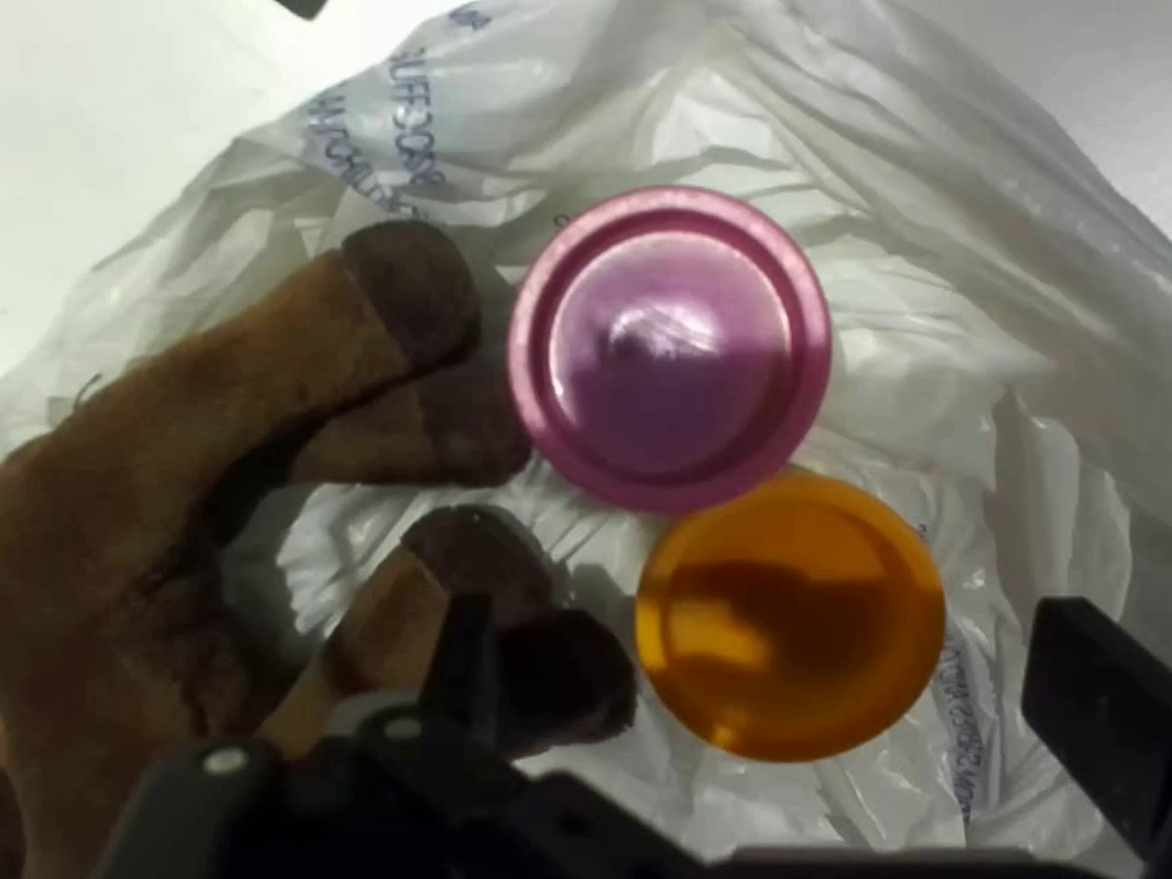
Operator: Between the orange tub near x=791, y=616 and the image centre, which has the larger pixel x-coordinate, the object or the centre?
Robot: the object
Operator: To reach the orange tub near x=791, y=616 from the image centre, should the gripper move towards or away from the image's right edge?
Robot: towards
